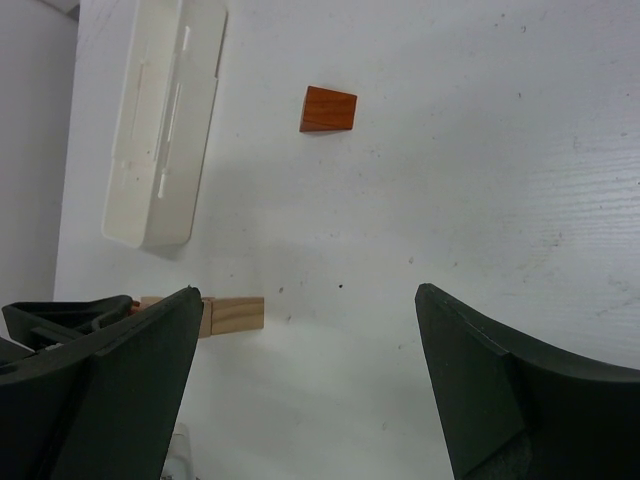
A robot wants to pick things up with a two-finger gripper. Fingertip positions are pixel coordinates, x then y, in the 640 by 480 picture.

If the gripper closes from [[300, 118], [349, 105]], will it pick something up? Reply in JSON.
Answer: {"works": false, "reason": "slips"}

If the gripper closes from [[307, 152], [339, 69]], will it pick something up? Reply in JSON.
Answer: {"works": true}

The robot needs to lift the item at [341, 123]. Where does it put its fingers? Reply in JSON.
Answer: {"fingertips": [[318, 142], [328, 82]]}

